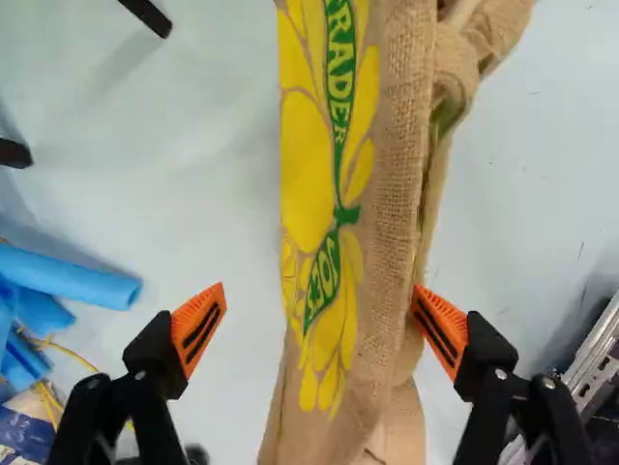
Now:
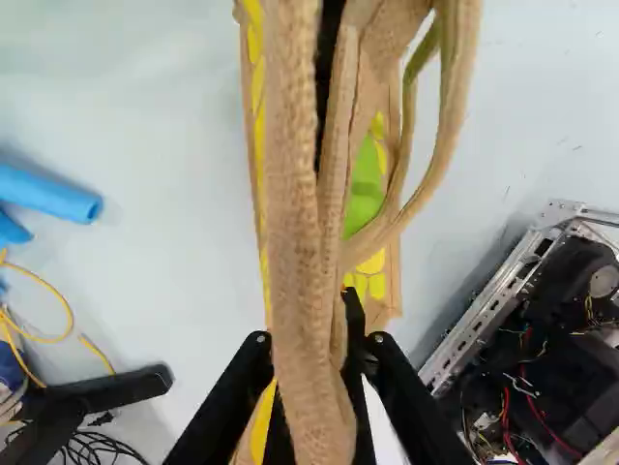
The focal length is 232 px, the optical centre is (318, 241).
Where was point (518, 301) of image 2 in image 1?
[613, 387]
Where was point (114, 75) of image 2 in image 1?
[154, 165]
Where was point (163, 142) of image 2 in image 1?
[200, 225]
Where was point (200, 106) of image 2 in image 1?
[235, 188]
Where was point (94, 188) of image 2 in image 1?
[135, 270]
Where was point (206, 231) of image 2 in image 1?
[242, 309]
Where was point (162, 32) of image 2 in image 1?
[197, 123]
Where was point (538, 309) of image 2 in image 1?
out of view
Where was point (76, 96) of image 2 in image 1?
[119, 187]
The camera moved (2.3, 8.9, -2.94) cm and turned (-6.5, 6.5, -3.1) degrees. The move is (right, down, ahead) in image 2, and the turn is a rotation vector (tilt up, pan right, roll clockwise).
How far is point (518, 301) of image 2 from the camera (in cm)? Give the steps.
In image 1: (613, 387)
Lens distortion: too large to triangulate
Depth ~ 41.0 cm
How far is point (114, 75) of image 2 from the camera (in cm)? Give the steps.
In image 1: (154, 165)
Lens distortion: too large to triangulate
Depth ~ 37.4 cm
